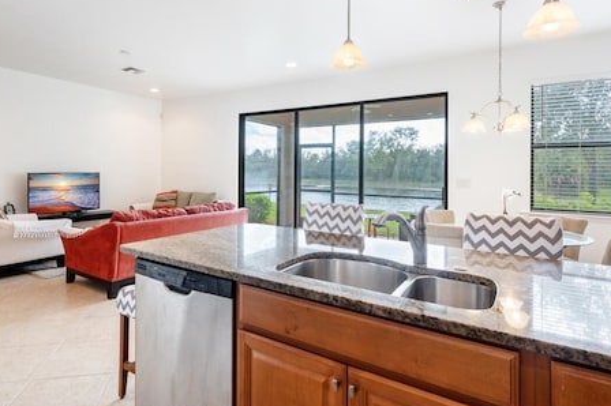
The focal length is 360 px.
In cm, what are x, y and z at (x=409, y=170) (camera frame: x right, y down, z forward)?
(147, -49, 528)

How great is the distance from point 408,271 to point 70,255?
3775 millimetres

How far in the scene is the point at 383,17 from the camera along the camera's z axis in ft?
11.2

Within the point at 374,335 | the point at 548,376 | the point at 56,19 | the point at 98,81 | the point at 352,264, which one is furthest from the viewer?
the point at 98,81

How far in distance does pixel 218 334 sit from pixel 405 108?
4625 millimetres

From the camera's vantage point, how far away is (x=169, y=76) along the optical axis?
18.1ft

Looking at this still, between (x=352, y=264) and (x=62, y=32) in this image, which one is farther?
(x=62, y=32)

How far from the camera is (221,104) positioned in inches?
265

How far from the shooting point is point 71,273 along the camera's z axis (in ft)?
12.9

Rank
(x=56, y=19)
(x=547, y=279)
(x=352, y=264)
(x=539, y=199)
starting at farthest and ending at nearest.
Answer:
(x=539, y=199) > (x=56, y=19) > (x=352, y=264) > (x=547, y=279)

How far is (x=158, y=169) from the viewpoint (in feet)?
24.4

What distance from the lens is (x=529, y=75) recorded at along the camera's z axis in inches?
172

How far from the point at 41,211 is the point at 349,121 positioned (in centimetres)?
501

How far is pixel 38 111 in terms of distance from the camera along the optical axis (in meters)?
5.32

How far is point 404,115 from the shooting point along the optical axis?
17.4ft

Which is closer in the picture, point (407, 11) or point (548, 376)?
point (548, 376)

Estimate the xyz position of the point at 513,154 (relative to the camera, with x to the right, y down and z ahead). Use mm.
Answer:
(2470, -608, 4518)

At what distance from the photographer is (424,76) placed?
16.3 feet

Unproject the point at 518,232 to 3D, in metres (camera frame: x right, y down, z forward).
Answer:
(1.07, 0.14, 1.94)

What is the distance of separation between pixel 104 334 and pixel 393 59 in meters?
4.52

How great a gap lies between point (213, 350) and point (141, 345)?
496 millimetres

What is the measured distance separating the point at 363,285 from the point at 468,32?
11.0 feet

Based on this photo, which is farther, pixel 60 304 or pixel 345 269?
pixel 60 304
